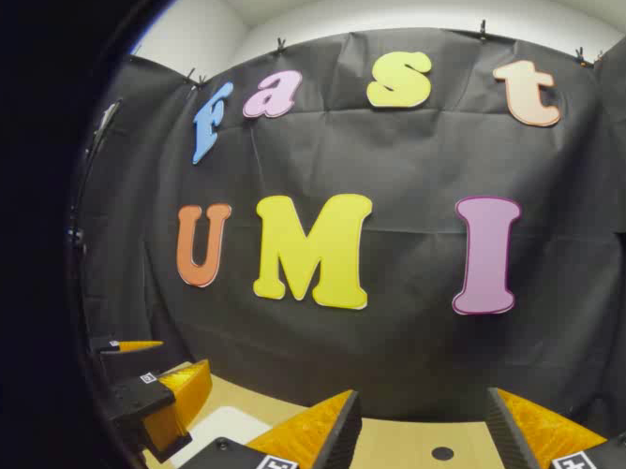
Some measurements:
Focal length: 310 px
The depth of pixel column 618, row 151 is 0.534 metres.
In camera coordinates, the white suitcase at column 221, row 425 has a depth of 0.673 metres.
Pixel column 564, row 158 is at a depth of 0.582 metres.
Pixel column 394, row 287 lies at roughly 0.708 metres from the camera.
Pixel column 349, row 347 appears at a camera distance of 0.744 metres.
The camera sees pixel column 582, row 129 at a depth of 0.570 metres.
